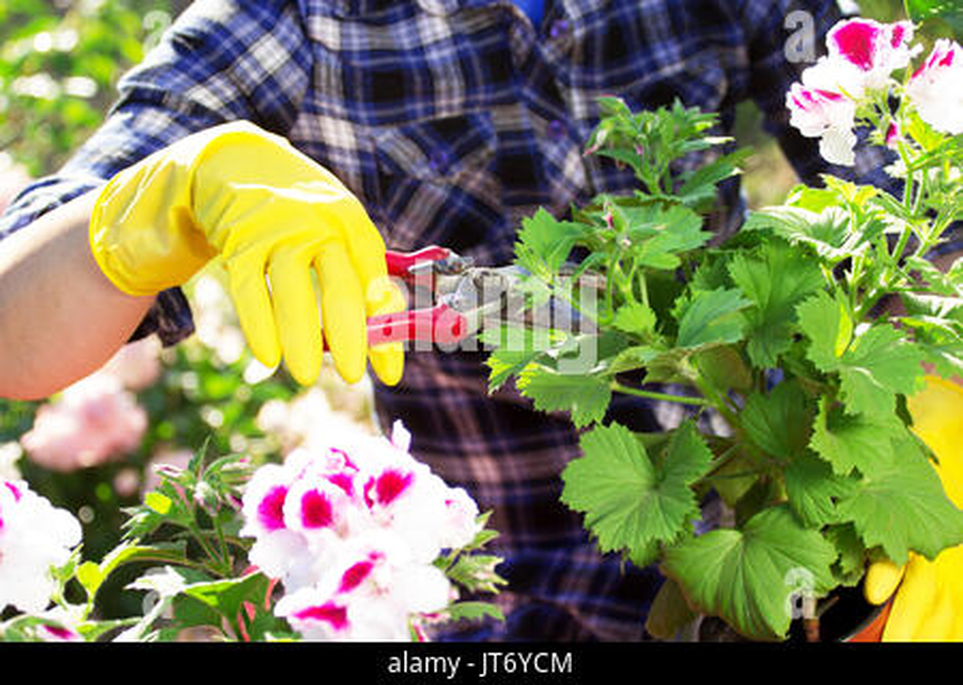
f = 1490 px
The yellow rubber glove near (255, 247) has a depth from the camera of 97.6 centimeters.
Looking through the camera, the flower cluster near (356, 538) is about 71.3 centimeters away.
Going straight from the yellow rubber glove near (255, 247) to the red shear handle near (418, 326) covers 12.6 centimeters.
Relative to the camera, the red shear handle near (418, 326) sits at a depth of 93.7 centimeters.
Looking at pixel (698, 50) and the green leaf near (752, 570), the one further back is pixel (698, 50).
